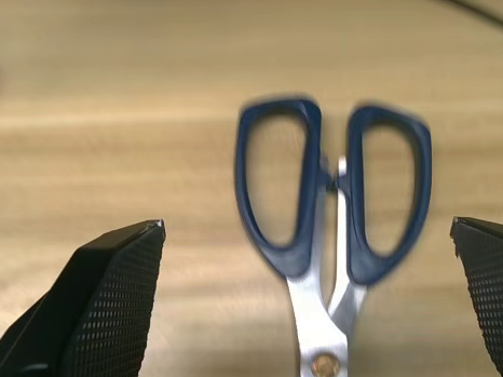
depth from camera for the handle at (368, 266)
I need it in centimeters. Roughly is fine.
Approx. 17 cm
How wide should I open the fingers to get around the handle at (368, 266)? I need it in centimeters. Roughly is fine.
Approx. 4 cm
